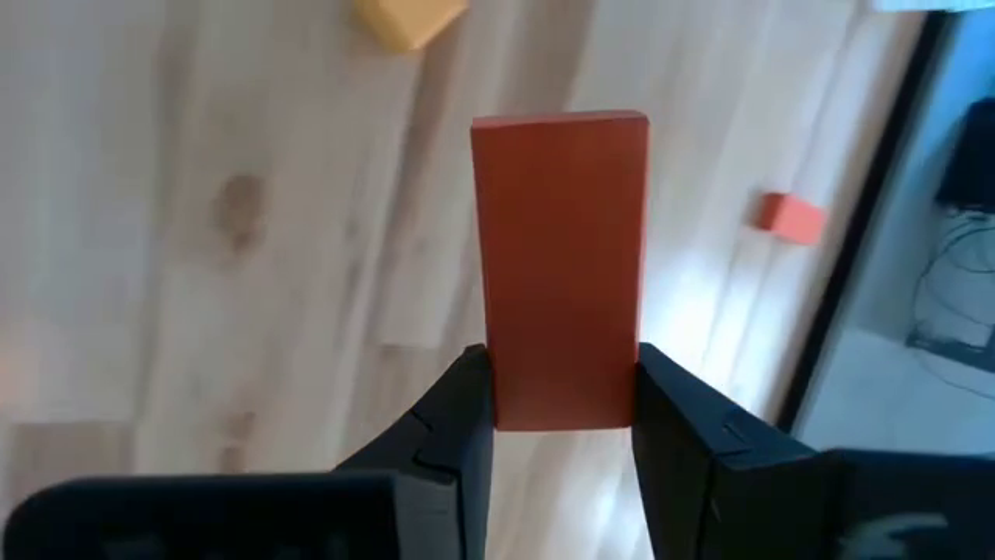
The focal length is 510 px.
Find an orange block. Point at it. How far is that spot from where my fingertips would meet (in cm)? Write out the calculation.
Where the fingertips would meet: at (555, 367), depth ≈ 10.9 cm
Orange block: at (557, 164), depth ≈ 8.2 cm
Forward = object depth − fingertip depth = 8.2 − 10.9 = -2.7 cm
Right of the fingertips ≈ -0.2 cm
Down from the fingertips ≈ -3.7 cm
Total distance = √(forward² + right² + down²) = √((-2.7)² + (-0.2)² + (-3.7)²) = 4.6 cm
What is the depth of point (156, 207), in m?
0.204
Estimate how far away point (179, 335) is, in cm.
22.1
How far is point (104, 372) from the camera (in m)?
0.212
